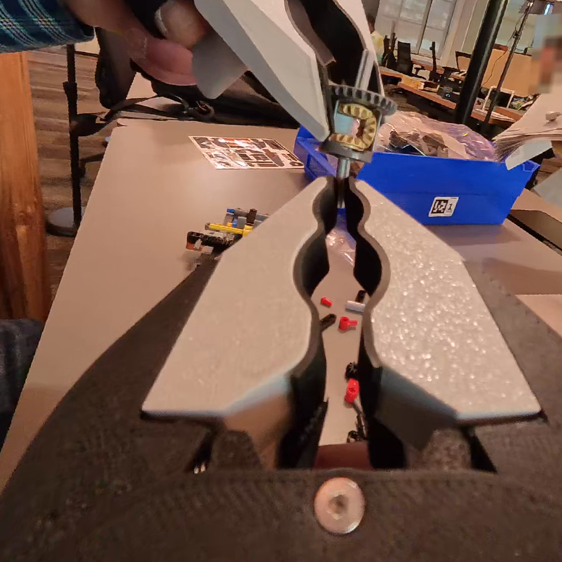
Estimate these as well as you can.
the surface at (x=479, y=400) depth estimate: 6 cm
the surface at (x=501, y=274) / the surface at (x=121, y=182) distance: 47 cm
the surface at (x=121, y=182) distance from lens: 52 cm
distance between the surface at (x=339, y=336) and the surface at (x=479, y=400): 27 cm
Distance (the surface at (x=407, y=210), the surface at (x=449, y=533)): 50 cm
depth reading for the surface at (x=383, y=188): 48 cm
